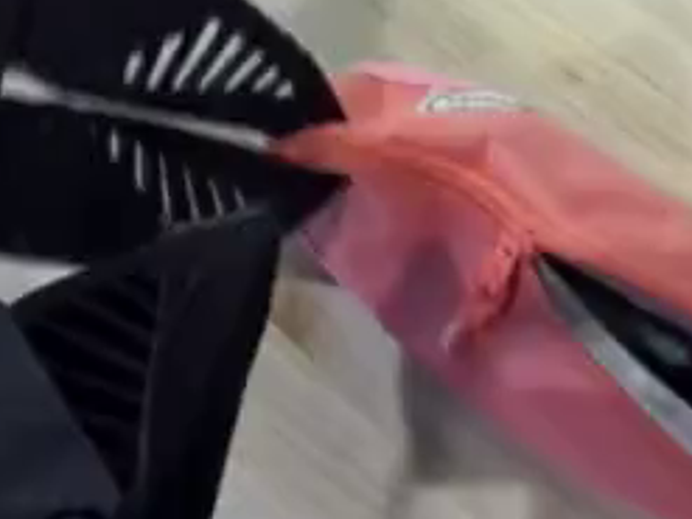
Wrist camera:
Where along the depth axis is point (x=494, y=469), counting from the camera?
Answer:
About 0.377 metres from the camera.
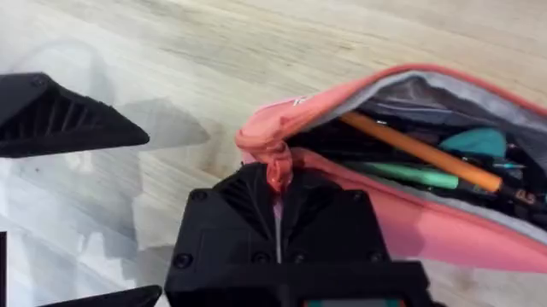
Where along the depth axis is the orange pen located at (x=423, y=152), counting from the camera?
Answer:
About 0.203 metres from the camera.
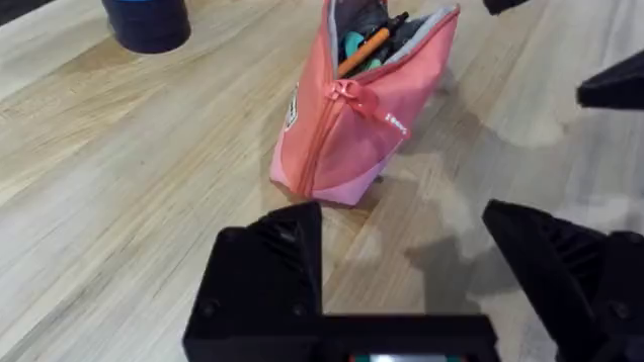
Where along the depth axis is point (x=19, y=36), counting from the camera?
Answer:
About 0.362 metres from the camera.
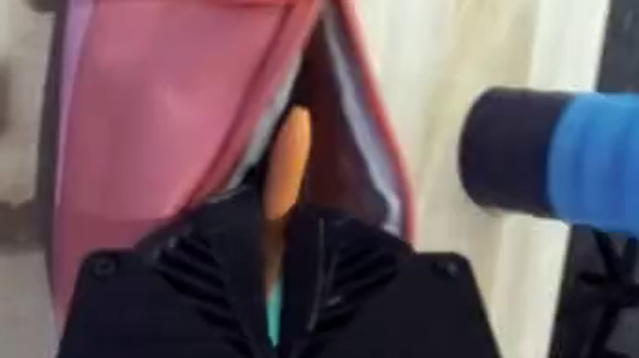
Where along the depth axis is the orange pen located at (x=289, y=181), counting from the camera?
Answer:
About 0.203 metres from the camera.
